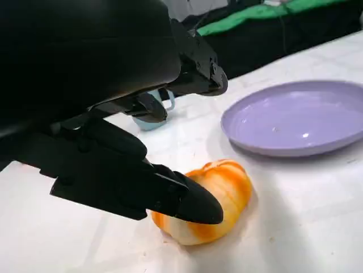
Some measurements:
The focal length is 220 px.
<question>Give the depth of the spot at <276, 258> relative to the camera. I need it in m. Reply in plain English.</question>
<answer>Approximately 0.175 m.</answer>
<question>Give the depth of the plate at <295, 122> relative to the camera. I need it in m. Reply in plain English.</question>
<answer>Approximately 0.321 m.</answer>
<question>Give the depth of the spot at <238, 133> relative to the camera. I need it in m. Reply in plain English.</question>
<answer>Approximately 0.342 m.</answer>
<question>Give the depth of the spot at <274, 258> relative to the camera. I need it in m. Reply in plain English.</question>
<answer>Approximately 0.176 m.</answer>
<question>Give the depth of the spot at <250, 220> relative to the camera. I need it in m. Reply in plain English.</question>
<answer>Approximately 0.212 m.</answer>
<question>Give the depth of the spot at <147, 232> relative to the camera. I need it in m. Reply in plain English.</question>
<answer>Approximately 0.241 m.</answer>
